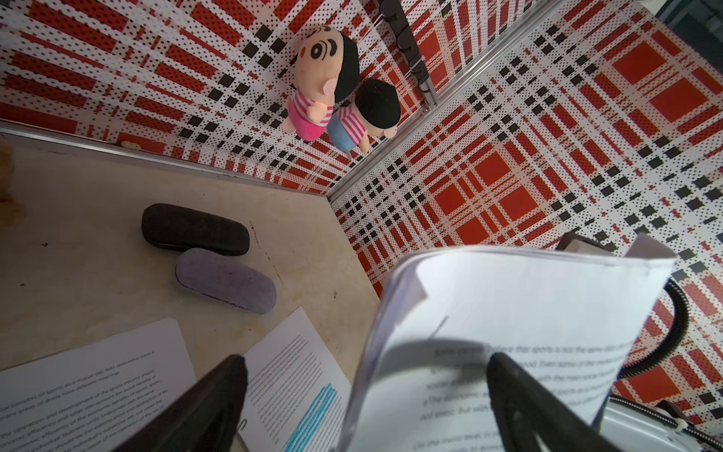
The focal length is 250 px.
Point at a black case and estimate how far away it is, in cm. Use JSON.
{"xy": [177, 228], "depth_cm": 37.1}
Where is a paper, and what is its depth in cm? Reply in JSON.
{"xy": [81, 397], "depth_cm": 24.1}
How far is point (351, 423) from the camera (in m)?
0.084
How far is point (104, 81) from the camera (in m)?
0.356
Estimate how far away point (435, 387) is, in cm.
9.1
